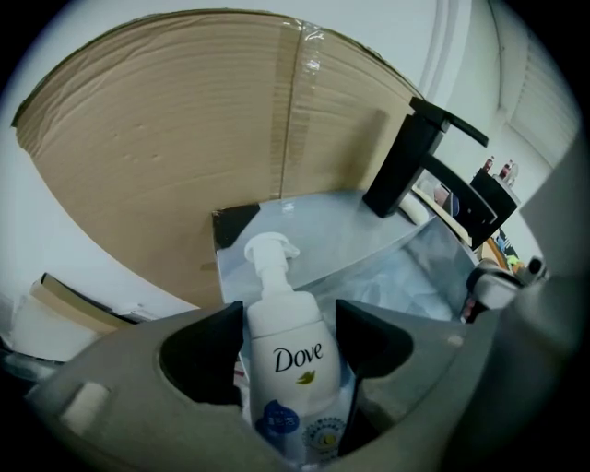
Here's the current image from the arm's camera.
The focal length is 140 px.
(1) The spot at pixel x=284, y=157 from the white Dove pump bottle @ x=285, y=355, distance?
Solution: approximately 6.8 inches
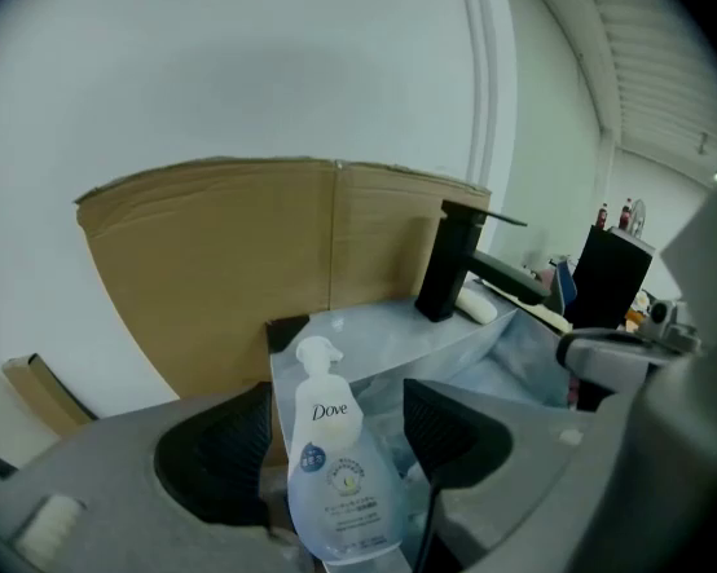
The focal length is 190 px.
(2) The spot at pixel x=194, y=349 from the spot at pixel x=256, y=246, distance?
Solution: approximately 7.1 inches
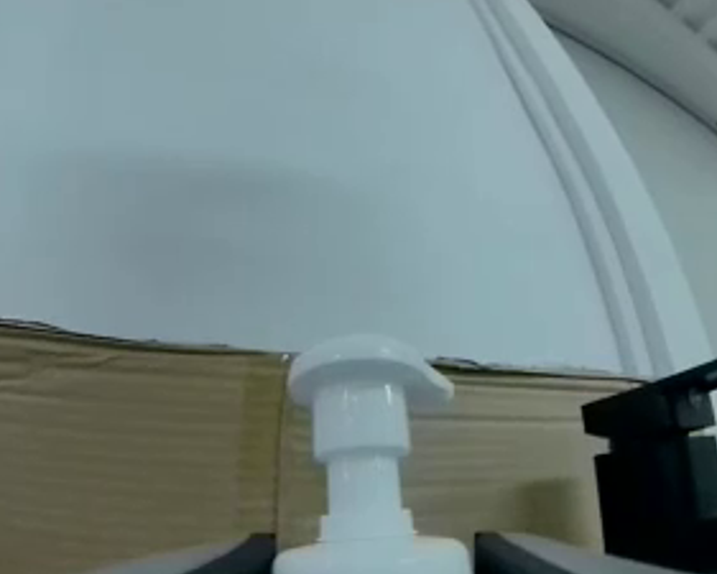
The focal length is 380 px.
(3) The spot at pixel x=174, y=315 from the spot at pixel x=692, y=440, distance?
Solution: approximately 10.0 inches
